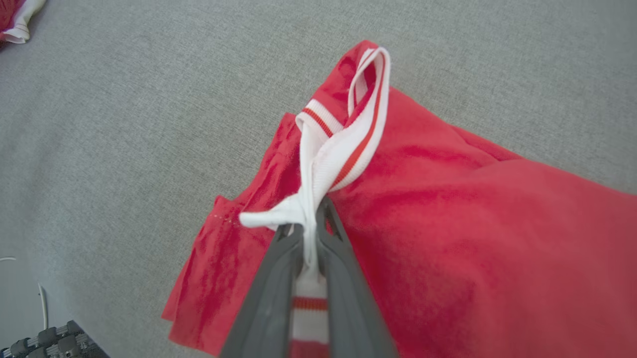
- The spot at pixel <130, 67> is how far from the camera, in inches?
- Around 7.2 inches.
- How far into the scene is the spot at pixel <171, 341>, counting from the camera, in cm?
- Depth: 12.8 centimetres.
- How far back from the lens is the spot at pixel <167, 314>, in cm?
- The camera is 13.1 centimetres from the spot at pixel <167, 314>.
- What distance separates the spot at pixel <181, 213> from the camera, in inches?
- The spot at pixel <181, 213> sits about 6.0 inches away.
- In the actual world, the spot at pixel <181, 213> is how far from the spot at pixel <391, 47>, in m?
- Around 0.178 metres, point to point.
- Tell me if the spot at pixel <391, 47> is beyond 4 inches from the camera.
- Yes
